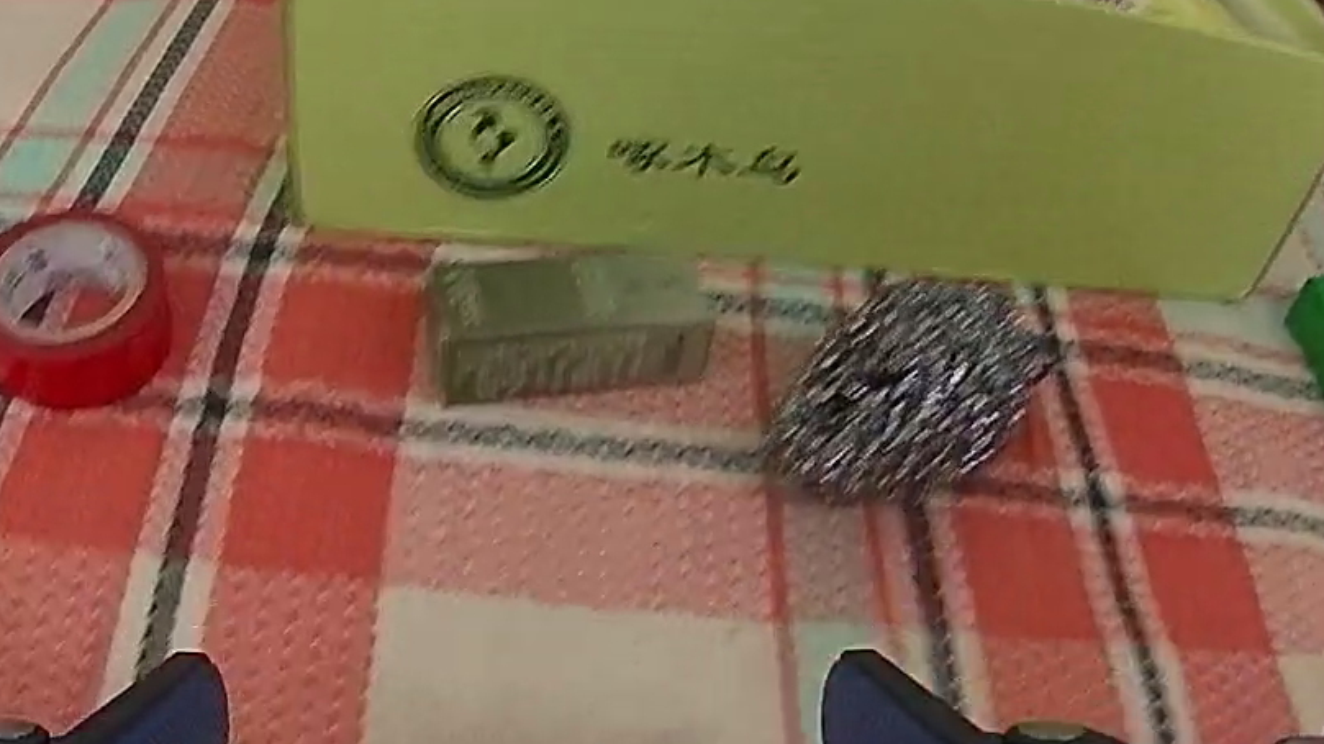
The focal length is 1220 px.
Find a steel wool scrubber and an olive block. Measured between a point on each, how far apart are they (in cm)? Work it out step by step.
Steel wool scrubber: at (905, 397), depth ~ 23.5 cm
Olive block: at (571, 326), depth ~ 25.5 cm
Gap across the image ~ 6.8 cm
Depth gap = 25.5 - 23.5 = 2.0 cm
Distance = sqrt(gap across the image**2 + depth gap**2) = sqrt(6.8**2 + 2.0**2) = 7.1 cm
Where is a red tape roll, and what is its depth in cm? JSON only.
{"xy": [69, 310], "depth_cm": 25.8}
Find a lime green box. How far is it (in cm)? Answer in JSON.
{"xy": [800, 115], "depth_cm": 27.2}
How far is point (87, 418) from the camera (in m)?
0.254
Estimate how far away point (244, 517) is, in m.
0.241
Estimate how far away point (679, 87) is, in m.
0.266
